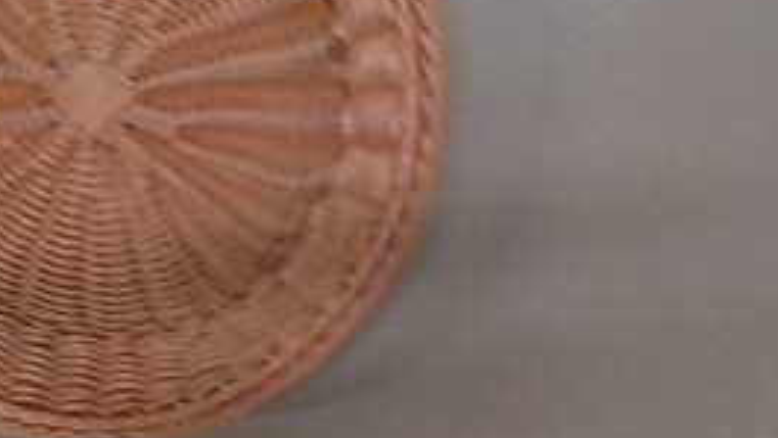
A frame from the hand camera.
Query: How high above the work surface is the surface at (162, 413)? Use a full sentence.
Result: Measured up from the work surface, the surface at (162, 413) is at 5.2 centimetres.
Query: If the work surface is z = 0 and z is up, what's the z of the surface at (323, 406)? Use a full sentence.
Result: Relative to the work surface, the height of the surface at (323, 406) is 0.0 centimetres.
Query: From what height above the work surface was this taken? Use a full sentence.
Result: The lens's height over the work surface is 51.3 centimetres.
